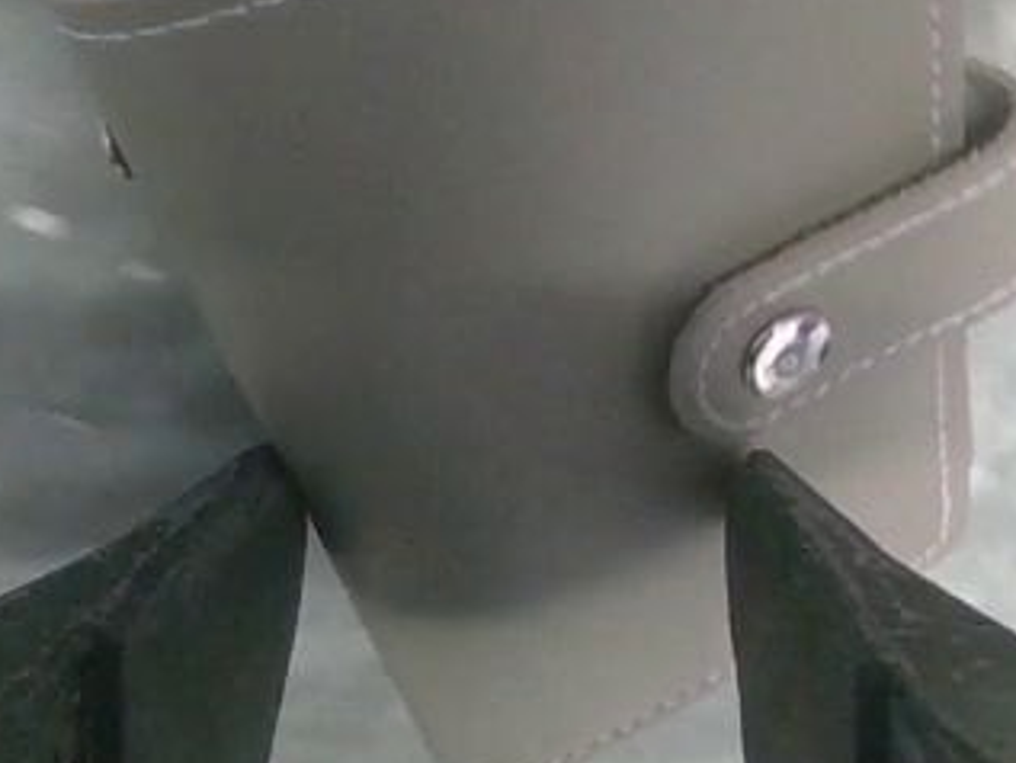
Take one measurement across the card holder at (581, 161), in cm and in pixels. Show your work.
Real size ≈ 8.1 cm
Opposite edges: (241, 388), (995, 72)
Size in the image = sqrt((995 - 241)^2 + (388 - 72)^2) = 818 px
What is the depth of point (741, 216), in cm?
12.8
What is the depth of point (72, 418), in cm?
14.0
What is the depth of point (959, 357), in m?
0.15
